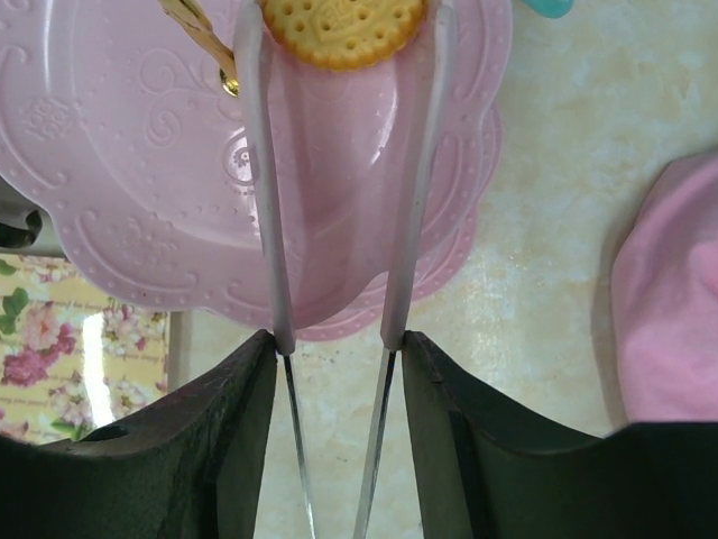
Question: To get the yellow flowery tray near column 19, row 356 over to the round orange biscuit near column 342, row 34, would it have to go right or left in the image?
Answer: Right.

Question: Picture-wise, does getting the round orange biscuit near column 342, row 34 to the yellow flowery tray near column 19, row 356 require moving it down or up?
Answer: Down.

Question: Is the yellow flowery tray near column 19, row 356 positioned nearer to the camera than the round orange biscuit near column 342, row 34, or farther away from it? Answer with closer or farther.
Answer: Farther.

